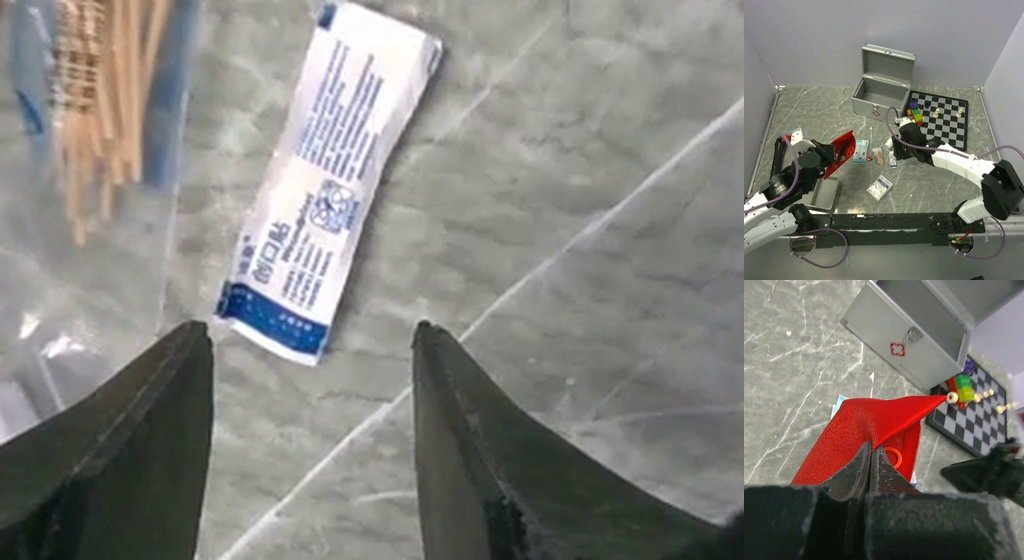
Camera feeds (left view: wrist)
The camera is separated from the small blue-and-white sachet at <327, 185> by 9 inches.
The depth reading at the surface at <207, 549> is 10 inches.
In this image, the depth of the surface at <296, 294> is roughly 9 inches.
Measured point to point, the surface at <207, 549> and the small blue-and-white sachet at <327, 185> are 4 inches apart.
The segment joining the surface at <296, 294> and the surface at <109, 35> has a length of 3 inches.
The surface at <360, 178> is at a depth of 8 inches.
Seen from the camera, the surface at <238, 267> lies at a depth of 9 inches.
